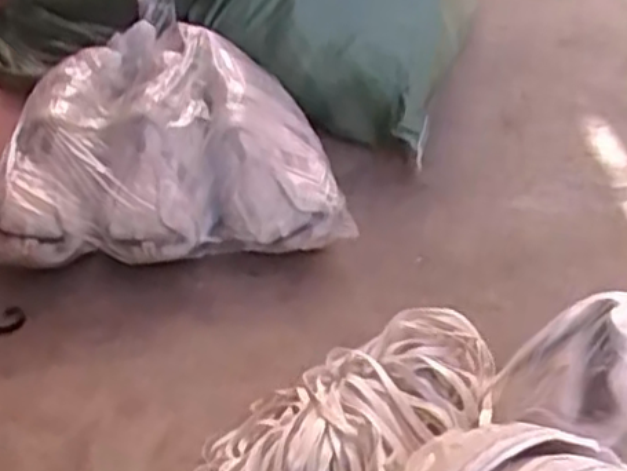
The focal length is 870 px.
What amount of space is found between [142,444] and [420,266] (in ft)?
1.567

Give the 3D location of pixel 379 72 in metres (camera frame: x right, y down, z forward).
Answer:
(0.117, -0.289, 1.534)

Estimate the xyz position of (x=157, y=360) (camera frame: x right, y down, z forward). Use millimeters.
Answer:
(-184, 148, 1025)

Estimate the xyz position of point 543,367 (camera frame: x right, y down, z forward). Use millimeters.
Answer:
(173, 99, 656)

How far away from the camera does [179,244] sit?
1156 millimetres

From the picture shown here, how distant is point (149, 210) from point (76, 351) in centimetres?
22.3

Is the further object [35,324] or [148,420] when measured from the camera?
[35,324]

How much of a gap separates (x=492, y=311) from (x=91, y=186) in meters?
0.568

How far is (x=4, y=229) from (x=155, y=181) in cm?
20.7

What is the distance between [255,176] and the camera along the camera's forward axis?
1.236 meters

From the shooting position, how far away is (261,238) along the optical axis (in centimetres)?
116.3

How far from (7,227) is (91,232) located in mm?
108

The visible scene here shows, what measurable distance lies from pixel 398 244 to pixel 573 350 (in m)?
0.612

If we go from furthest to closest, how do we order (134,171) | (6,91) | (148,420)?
1. (6,91)
2. (134,171)
3. (148,420)

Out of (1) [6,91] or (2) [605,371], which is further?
(1) [6,91]

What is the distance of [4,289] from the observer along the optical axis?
3.800 feet

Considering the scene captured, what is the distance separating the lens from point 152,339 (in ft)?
3.567

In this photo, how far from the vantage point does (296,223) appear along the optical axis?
1220 millimetres

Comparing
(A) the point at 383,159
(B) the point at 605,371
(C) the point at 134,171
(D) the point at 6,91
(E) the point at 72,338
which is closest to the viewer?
(B) the point at 605,371

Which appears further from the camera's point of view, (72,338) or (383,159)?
(383,159)

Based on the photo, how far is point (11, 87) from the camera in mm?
1720

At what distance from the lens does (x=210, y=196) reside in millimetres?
1204

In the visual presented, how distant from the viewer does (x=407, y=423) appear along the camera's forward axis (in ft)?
2.201
